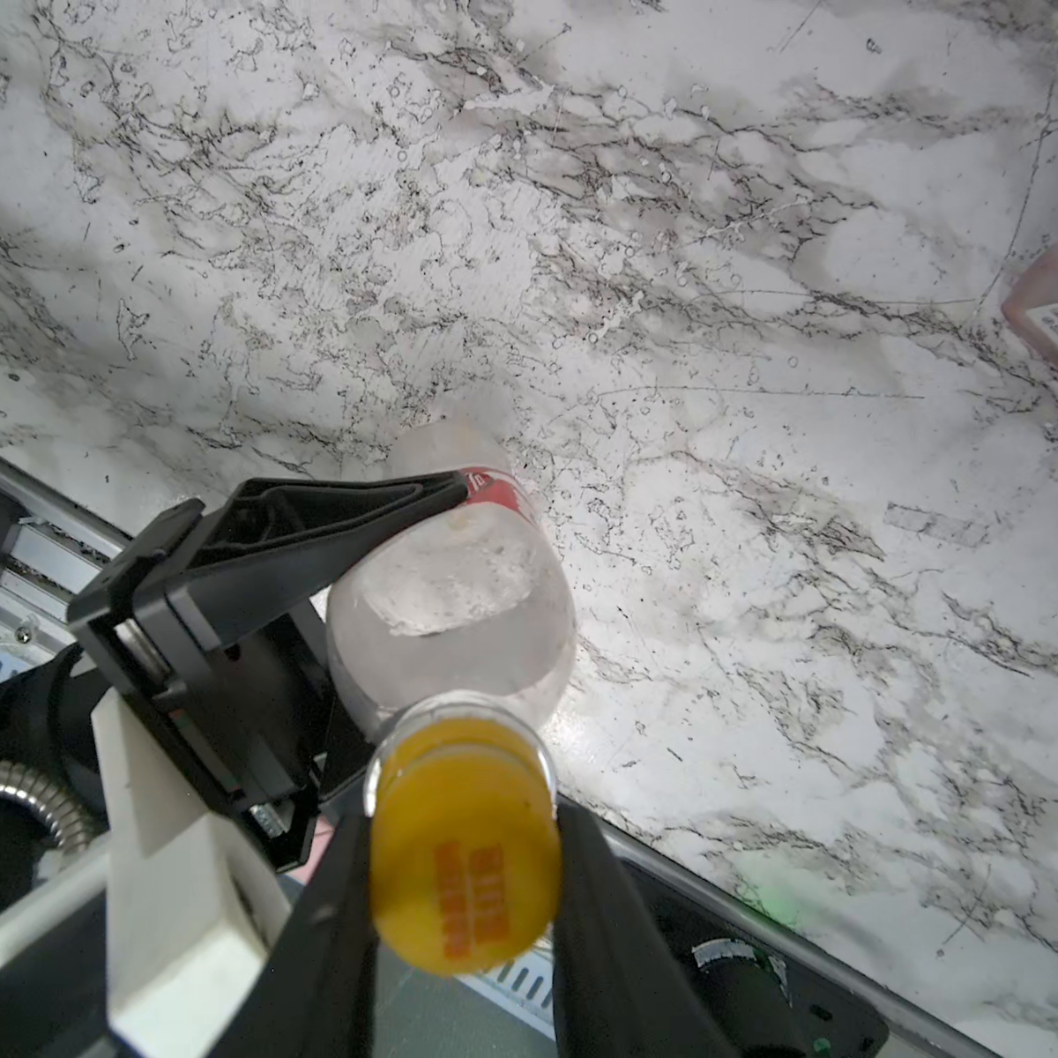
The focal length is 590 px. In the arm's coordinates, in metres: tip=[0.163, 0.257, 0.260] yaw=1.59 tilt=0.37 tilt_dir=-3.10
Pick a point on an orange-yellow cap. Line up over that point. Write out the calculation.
Orange-yellow cap: at (462, 821)
Spot straight below the gripper: (482, 851)
Error right in the picture ≈ -0.003 m
Error up in the picture ≈ 0.014 m
Picture right, in the arm's axes = (cos(yaw), sin(yaw)) = (cos(1.59), sin(1.59)) = (-0.019, 1.000)
Picture up, in the arm's axes = (-sin(yaw), cos(yaw)) = (-1.000, -0.019)
Move = error right × picture right + error up × picture up = -0.003 × (-0.019, 1.000) + 0.014 × (-1.000, -0.019) = (-0.014, -0.003) m
New position = tip + move = (0.163, 0.257) + (-0.014, -0.003) = (0.149, 0.254) m
Length of the move = √((-0.014)² + (-0.003)²) = 0.014 m
Lined up already (within 0.02 m)? 0.014 < 0.02, so yes
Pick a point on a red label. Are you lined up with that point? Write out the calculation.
Red label: at (480, 487)
Spot straight below the gripper: (482, 851)
Error right in the picture ≈ -0.002 m
Error up in the picture ≈ 0.050 m
Picture right, in the arm's axes = (cos(yaw), sin(yaw)) = (cos(1.59), sin(1.59)) = (-0.019, 1.000)
Picture up, in the arm's axes = (-sin(yaw), cos(yaw)) = (-1.000, -0.019)
Move = error right × picture right + error up × picture up = -0.002 × (-0.019, 1.000) + 0.050 × (-1.000, -0.019) = (-0.050, -0.003) m
New position = tip + move = (0.163, 0.257) + (-0.050, -0.003) = (0.113, 0.254) m
Length of the move = √((-0.050)² + (-0.003)²) = 0.050 m
Lined up (within 0.02 m)? 0.050 ≥ 0.02, so no
